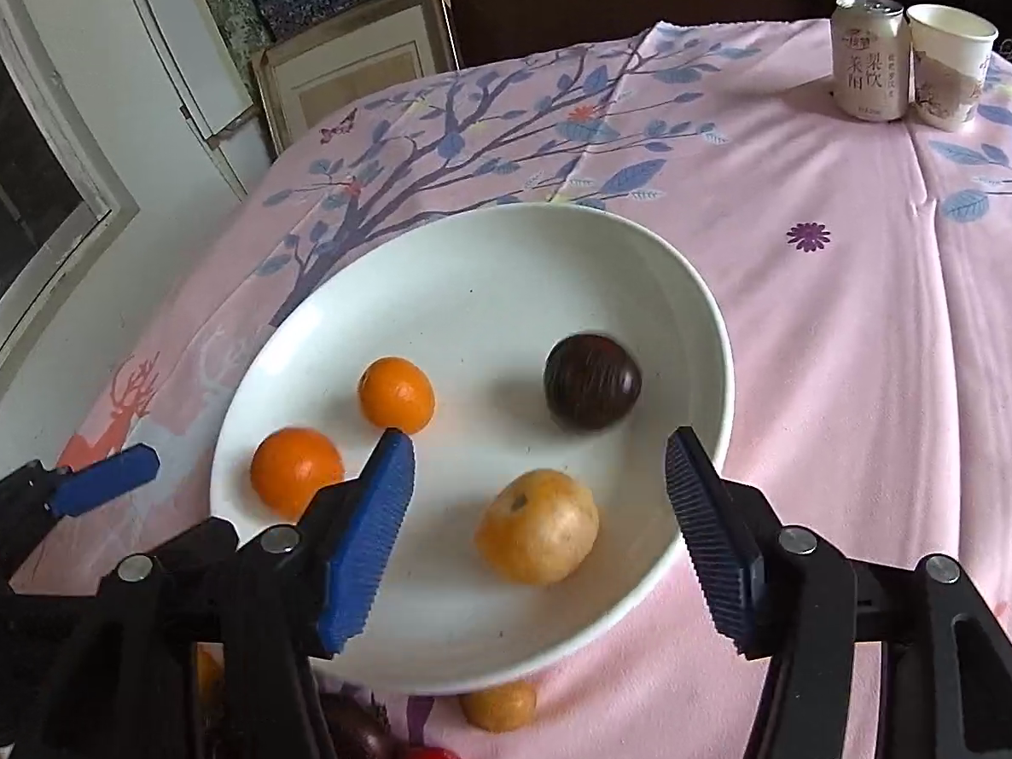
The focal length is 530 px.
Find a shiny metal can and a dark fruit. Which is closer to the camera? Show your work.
Shiny metal can: at (869, 59), depth ≈ 29.4 cm
Dark fruit: at (592, 381), depth ≈ 21.1 cm
Depths: 21.1 < 29.4
Closer to the camera: dark fruit
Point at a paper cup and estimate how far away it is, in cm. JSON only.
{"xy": [950, 76], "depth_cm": 26.2}
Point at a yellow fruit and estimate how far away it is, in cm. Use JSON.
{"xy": [537, 526], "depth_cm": 16.0}
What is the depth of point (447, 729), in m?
0.147
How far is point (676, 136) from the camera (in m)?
0.377
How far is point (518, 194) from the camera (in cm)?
38.3
